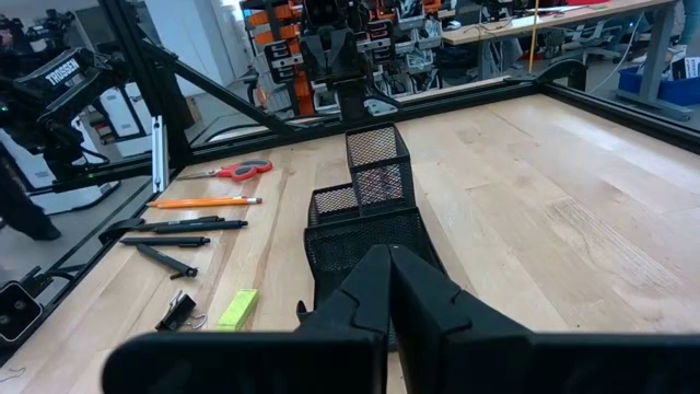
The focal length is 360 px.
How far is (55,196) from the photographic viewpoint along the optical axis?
111.79 inches

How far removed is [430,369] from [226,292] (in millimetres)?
312

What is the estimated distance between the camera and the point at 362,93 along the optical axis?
0.671m

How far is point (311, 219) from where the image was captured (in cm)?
35.6

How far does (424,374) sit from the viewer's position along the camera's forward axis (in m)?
0.068

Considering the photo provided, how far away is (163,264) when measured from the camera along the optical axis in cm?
40.4

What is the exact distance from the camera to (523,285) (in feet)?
0.913

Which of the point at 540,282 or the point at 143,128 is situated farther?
the point at 143,128

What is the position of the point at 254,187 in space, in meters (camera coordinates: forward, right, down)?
(0.546, -0.149, -0.017)

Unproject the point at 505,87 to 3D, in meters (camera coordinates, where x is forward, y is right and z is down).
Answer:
(0.696, 0.305, -0.220)

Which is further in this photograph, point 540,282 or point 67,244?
point 67,244

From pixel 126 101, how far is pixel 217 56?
70.18 inches

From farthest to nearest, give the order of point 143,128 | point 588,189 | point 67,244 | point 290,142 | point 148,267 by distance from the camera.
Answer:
1. point 143,128
2. point 67,244
3. point 290,142
4. point 148,267
5. point 588,189

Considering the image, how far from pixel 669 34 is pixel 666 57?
184 millimetres

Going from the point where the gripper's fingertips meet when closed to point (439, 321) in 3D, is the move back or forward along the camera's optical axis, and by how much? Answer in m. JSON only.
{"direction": "back", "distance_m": 0.049}

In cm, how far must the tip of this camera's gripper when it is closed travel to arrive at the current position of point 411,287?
3.5

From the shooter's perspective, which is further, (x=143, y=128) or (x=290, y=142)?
(x=143, y=128)

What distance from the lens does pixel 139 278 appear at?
1.276 ft

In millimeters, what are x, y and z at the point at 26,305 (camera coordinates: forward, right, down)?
(340, -313, 103)

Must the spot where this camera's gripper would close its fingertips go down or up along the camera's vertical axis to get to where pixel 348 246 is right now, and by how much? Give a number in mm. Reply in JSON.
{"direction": "down", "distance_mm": 24}

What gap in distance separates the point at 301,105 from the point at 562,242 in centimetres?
231.5

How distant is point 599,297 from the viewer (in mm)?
254

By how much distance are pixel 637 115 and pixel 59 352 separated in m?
0.702

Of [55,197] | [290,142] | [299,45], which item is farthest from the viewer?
[55,197]

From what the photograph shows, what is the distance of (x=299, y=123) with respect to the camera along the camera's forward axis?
73.7 cm

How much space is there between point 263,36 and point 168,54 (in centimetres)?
191.5

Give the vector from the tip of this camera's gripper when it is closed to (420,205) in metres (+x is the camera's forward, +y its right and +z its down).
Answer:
(0.301, 0.069, -0.011)
